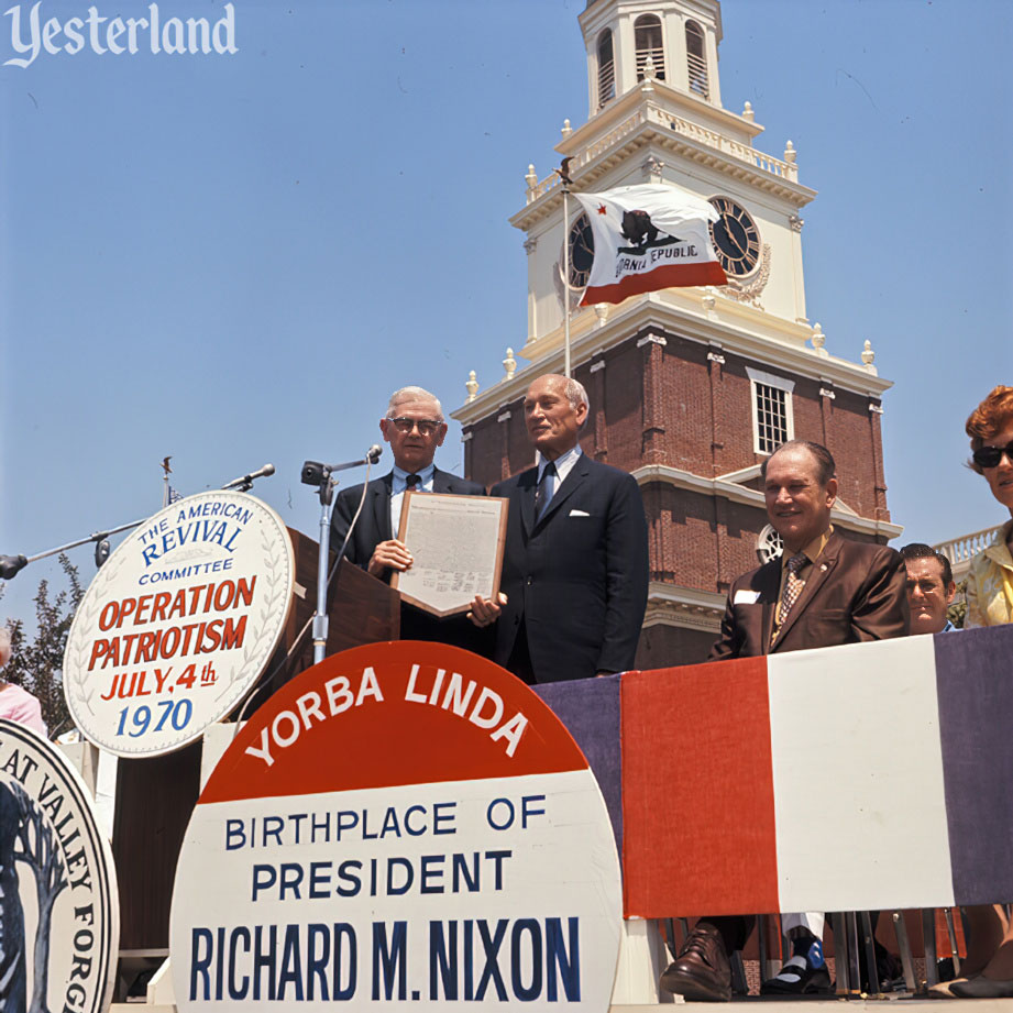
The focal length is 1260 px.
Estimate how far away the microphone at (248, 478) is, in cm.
726.2
